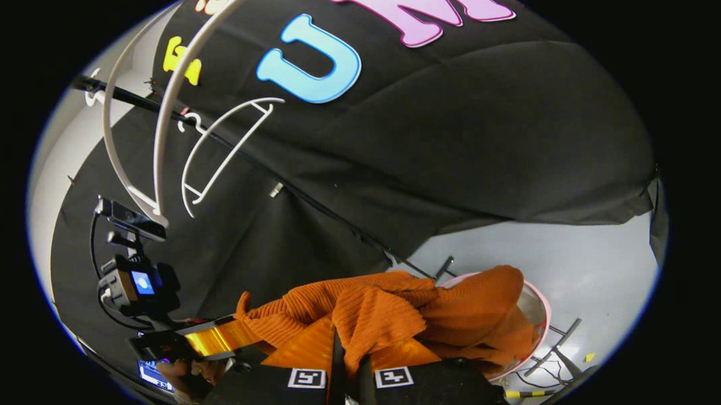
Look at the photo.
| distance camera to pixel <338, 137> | 69.1 centimetres. |
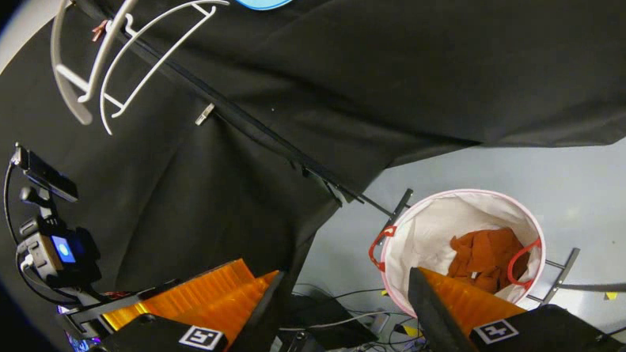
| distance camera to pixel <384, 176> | 143.0 centimetres. |
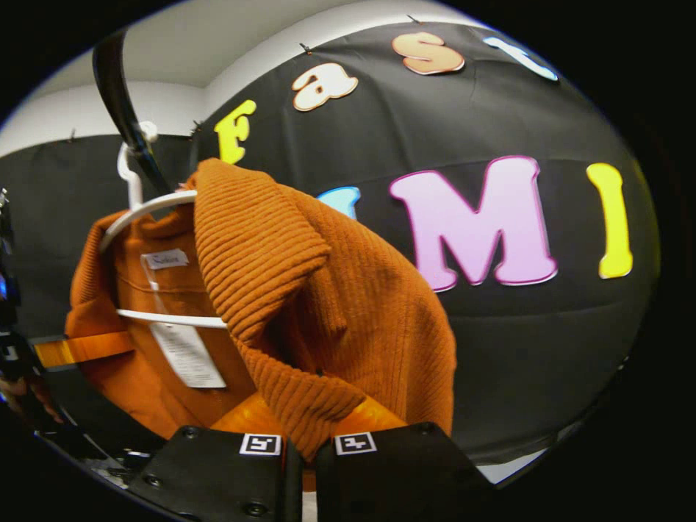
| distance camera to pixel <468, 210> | 42.5 centimetres. |
